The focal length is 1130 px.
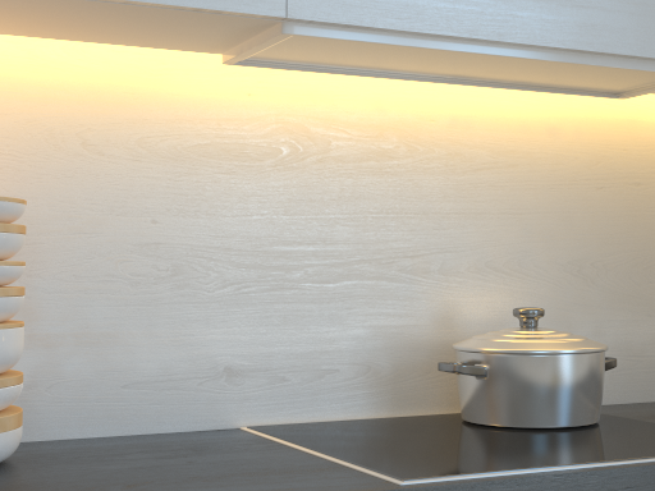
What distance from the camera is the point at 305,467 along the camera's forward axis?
1509 mm

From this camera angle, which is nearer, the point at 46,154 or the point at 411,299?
the point at 46,154

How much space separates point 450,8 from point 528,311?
1.84 feet

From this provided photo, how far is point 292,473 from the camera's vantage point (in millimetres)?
1461

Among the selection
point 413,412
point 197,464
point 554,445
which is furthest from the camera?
point 413,412

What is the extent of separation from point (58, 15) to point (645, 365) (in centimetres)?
135

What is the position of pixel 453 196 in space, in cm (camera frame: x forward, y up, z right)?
(208, 9, 23)

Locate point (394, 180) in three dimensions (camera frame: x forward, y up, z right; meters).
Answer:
(2.02, 0.12, 0.12)

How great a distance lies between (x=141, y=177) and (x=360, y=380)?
0.52 m

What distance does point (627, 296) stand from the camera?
2.24 metres

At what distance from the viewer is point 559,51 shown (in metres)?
1.73

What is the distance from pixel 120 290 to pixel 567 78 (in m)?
0.83

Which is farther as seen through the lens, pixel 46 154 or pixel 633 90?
pixel 633 90

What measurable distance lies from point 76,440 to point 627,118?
1232 mm

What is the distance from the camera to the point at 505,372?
71.9 inches

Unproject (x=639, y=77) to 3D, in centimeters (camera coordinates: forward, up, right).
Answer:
(191, 29, 53)

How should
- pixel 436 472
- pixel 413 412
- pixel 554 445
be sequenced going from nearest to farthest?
1. pixel 436 472
2. pixel 554 445
3. pixel 413 412

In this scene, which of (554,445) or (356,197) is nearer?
(554,445)

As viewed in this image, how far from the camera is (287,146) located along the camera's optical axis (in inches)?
76.4

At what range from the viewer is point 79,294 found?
179cm

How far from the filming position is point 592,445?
1.66 metres

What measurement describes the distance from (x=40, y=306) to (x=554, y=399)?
2.70ft

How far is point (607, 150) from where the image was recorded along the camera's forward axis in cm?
222
